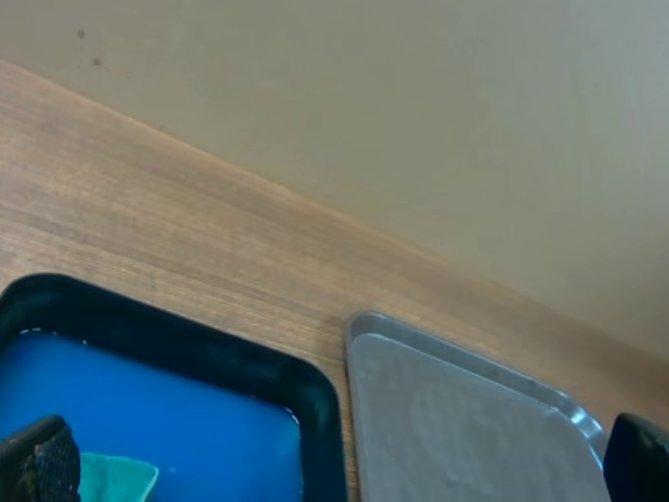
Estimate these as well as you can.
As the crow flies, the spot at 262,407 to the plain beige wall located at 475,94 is forty-two centimetres.
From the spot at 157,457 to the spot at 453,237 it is forty-nine centimetres.
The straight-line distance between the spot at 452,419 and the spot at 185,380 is twenty-two centimetres.
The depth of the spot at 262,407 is thirty-three centimetres.
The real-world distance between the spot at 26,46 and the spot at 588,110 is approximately sixty centimetres.
